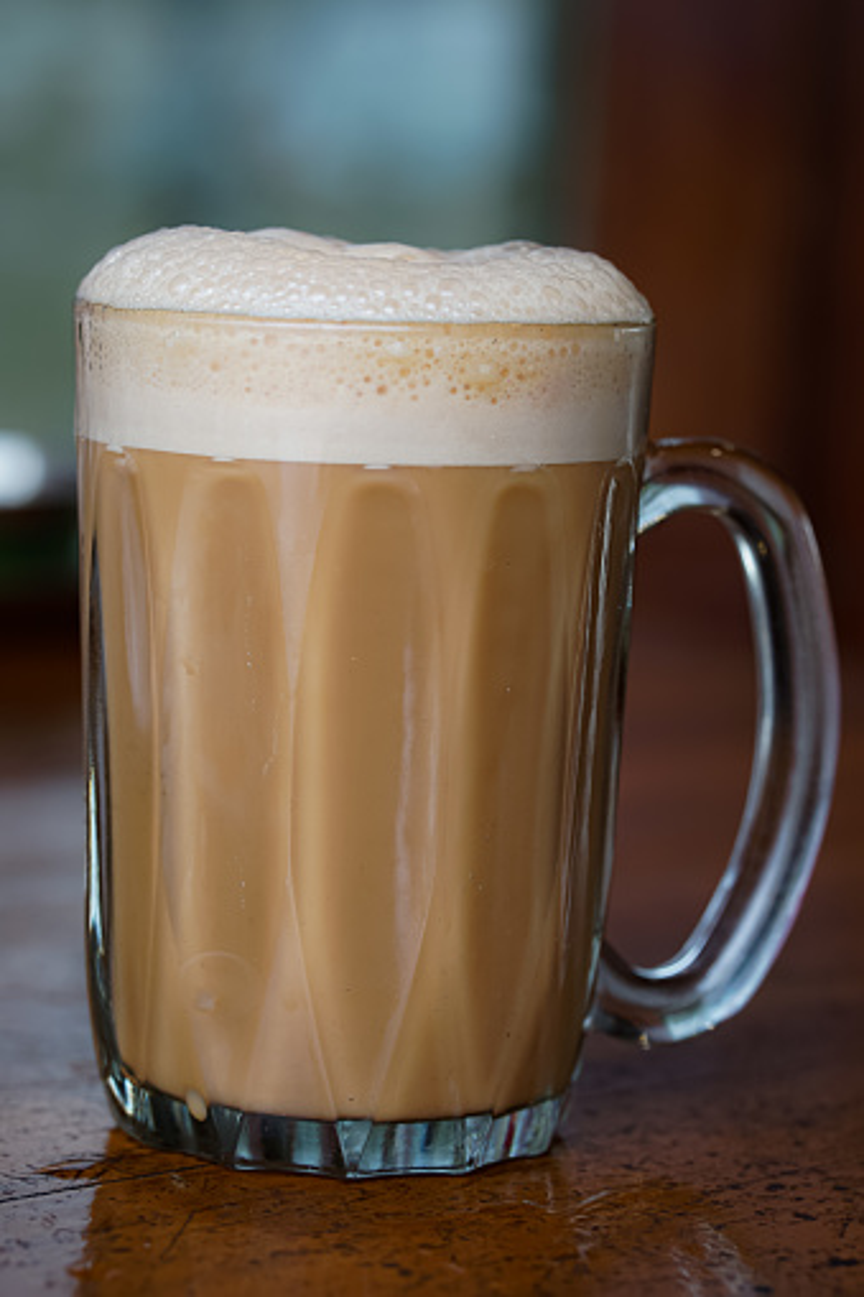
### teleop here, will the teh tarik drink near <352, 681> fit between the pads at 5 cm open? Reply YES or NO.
NO

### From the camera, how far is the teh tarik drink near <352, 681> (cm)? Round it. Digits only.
37

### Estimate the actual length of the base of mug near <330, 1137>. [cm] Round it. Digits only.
6

